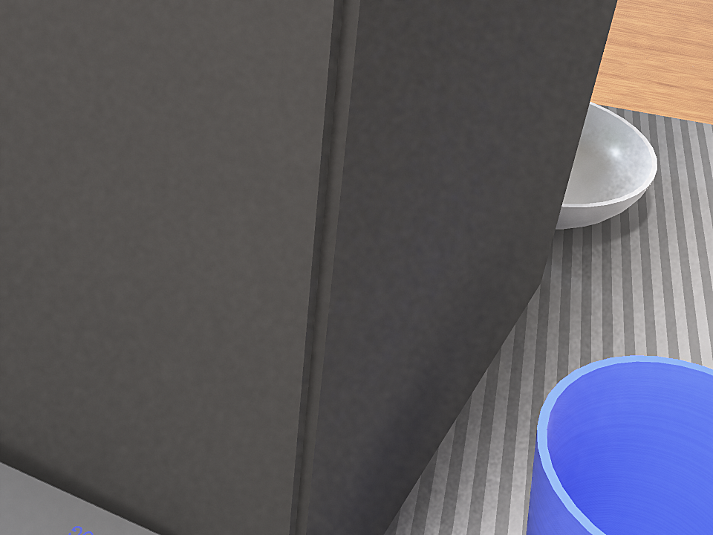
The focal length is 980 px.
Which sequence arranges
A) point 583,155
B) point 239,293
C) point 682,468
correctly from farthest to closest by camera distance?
1. point 583,155
2. point 682,468
3. point 239,293

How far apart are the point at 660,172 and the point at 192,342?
17.55 inches

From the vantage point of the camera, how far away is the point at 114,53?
8.49 inches

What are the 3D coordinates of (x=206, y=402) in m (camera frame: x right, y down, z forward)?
(-0.041, 0.037, 0.267)

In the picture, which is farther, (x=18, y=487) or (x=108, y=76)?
(x=18, y=487)

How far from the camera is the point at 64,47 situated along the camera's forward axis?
0.222 meters

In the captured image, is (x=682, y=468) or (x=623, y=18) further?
(x=623, y=18)

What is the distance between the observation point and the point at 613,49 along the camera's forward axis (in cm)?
232.7

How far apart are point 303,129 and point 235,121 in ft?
0.056

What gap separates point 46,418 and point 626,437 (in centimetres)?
19.7

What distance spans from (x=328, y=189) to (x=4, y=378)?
0.154 metres

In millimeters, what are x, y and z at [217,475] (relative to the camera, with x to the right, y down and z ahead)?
(-40, 60, 283)

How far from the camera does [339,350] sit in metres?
0.250

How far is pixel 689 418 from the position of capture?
0.338 meters

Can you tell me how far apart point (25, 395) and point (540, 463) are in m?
0.162

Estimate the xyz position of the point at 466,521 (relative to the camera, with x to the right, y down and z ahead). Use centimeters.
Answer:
(4.5, 10.3, 39.6)

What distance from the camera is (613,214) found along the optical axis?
536 mm

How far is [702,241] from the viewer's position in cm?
56.9

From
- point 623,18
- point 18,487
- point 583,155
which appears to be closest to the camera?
point 18,487

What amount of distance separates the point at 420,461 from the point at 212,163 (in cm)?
21.7

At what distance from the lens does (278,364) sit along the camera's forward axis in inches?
9.63

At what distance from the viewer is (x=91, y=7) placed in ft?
0.695

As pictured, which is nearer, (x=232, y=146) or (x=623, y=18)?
(x=232, y=146)
